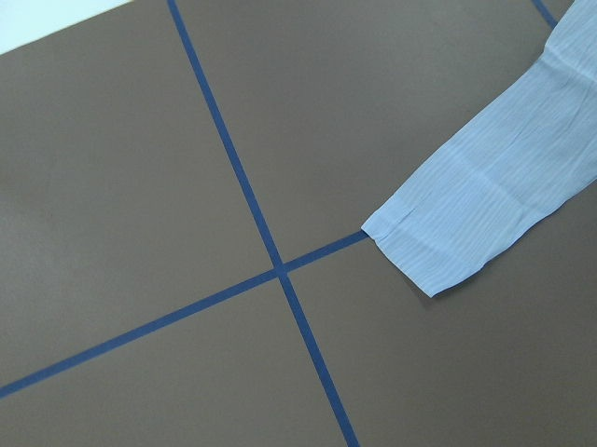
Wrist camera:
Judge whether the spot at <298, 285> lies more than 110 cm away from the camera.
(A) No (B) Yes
(A)
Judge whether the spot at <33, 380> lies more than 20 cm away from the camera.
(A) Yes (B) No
(A)
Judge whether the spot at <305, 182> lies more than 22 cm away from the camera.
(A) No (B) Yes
(B)
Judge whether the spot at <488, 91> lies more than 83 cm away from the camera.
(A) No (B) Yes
(A)
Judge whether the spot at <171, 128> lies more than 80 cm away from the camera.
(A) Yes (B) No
(B)
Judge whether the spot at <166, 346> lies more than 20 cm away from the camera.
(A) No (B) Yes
(B)
